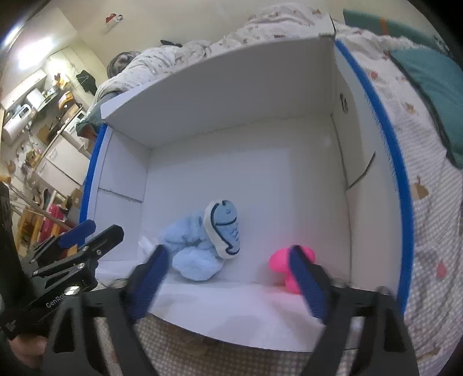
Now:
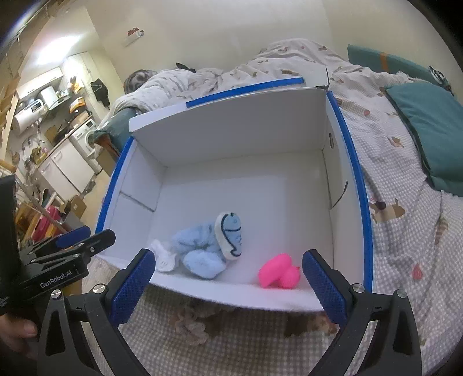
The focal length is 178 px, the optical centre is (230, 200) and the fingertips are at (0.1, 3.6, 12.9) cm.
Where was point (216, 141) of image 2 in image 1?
[202, 112]
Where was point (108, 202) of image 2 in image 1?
[86, 202]
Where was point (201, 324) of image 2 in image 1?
[198, 335]
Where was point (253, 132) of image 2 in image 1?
[245, 95]
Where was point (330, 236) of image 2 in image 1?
[347, 224]
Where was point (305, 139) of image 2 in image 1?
[309, 101]
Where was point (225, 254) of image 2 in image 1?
[219, 252]
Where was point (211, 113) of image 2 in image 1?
[195, 77]
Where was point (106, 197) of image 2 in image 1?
[83, 198]
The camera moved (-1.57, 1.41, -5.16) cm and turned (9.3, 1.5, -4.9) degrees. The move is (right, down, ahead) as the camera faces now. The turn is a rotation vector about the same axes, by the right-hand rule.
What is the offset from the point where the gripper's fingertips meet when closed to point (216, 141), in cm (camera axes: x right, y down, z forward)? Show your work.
Same point in image 1: (202, 112)
Lens distortion: too large to triangulate
Depth by eye ≈ 29.3 cm
Right of the camera ≈ -2.2 cm
Down from the camera ≈ -10.1 cm
Offset = (right, down, depth) - fingertips = (-2.2, -10.1, 29.3) - (0.1, 3.6, 12.9) = (-2.3, -13.7, 16.4) cm
Would closing now pinch that exact spot? no
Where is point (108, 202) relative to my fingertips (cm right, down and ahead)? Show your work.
Same point in image 1: (86, 202)
Lens distortion: too large to triangulate
Depth by eye ≈ 23.9 cm
Right of the camera ≈ -19.7 cm
Down from the camera ≈ 0.2 cm
Offset = (right, down, depth) - fingertips = (-19.7, 0.2, 23.9) - (0.1, 3.6, 12.9) = (-19.8, -3.4, 11.0) cm
Would closing now pinch that exact spot? no
